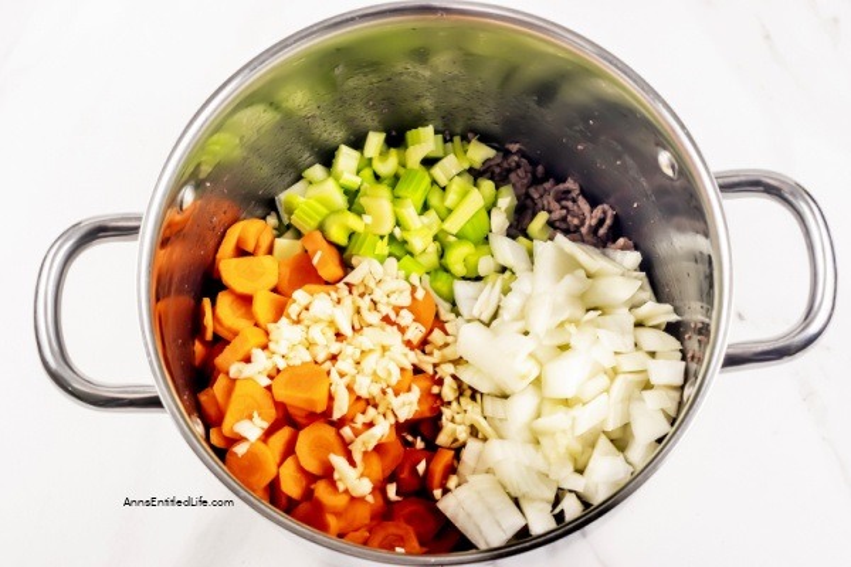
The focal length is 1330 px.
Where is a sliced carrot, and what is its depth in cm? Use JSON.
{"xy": [247, 406], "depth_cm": 59.8}
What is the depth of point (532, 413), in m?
0.616
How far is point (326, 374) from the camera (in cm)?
60.6
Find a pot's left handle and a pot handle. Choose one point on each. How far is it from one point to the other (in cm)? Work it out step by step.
Pot's left handle: at (54, 322), depth ≈ 55.0 cm
Pot handle: at (816, 257), depth ≈ 55.8 cm
Offset across the image ≈ 31.9 cm
Depth offset = 55.8 - 55.0 = 0.8 cm
Distance = sqrt(offset across the image^2 + depth offset^2) = sqrt(31.9^2 + 0.8^2) = 31.9 cm
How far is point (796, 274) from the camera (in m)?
0.684
